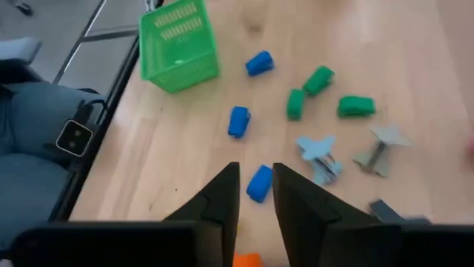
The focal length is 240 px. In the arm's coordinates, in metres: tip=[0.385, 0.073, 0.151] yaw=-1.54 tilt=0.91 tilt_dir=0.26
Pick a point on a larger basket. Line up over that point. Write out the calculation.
Larger basket: at (178, 53)
Going straight down, the gripper lands at: (290, 228)
Error right in the picture ≈ -0.158 m
Error up in the picture ≈ 0.286 m
Picture right, in the arm's axes = (cos(yaw), sin(yaw)) = (cos(-1.54), sin(-1.54)) = (0.031, -1.000)
Picture up, in the arm's axes = (-sin(yaw), cos(yaw)) = (1.000, 0.031)
Move = error right · picture right + error up · picture up = -0.158 · (0.031, -1.000) + 0.286 · (1.000, 0.031) = (0.281, 0.167) m
New position = tip + move = (0.385, 0.073) + (0.281, 0.167) = (0.666, 0.240) m
Distance to move = √(0.281² + 0.167²) = 0.327 m
Already lined up (within 0.02 m)? 0.327 ≥ 0.02, so no
